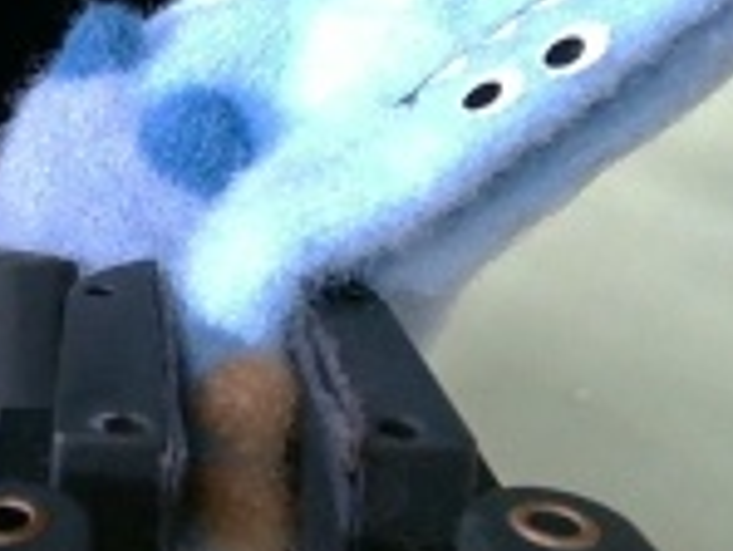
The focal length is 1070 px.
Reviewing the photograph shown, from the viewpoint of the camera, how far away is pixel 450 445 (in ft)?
0.223

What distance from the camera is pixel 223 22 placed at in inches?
5.28

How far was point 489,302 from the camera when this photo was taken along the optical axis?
28.9cm

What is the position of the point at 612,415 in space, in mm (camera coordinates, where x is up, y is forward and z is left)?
(-31, 257, -52)

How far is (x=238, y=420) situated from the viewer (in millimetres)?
91

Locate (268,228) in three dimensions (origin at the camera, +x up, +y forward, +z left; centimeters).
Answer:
(0.4, 8.9, 0.8)

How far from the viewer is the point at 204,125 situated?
0.129m

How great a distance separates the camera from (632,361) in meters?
0.262

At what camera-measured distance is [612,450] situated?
25.4 centimetres

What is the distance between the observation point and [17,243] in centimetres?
12.8

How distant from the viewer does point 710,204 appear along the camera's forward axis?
10.63 inches

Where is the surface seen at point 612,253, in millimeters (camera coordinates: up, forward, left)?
(5, 278, -56)
